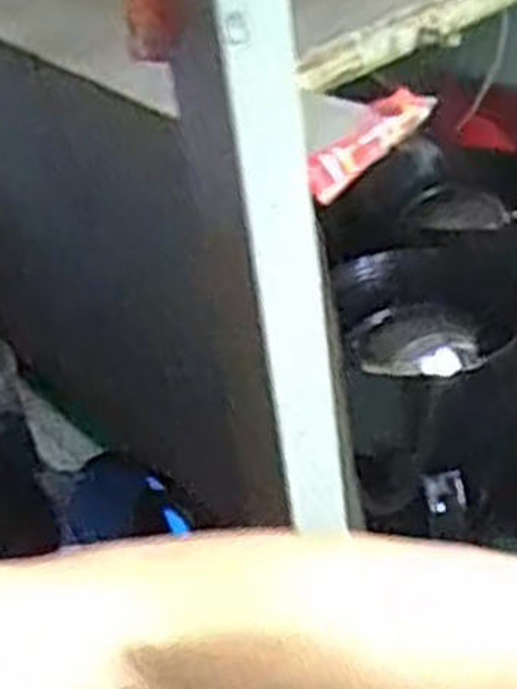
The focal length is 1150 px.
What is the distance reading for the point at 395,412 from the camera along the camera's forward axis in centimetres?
63.6

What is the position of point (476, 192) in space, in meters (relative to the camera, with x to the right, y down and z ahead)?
(0.148, -0.102, 0.785)

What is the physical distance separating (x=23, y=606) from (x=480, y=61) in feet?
3.001

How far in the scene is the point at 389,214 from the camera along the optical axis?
792 millimetres

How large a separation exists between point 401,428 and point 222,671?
1.175ft

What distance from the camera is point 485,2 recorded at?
0.628 metres

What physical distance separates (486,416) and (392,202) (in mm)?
214

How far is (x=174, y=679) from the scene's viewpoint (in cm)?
29.5

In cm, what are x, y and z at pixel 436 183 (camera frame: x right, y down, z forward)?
(12.4, -11.1, 80.9)

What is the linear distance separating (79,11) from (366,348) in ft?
0.828

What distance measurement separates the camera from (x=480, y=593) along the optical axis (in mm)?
323

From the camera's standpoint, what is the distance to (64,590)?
0.975 feet

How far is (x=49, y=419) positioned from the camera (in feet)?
2.953

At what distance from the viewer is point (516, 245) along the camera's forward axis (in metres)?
0.717

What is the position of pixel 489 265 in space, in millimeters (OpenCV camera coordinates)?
(144, -49, 717)

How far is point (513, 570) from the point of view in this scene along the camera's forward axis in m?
0.337
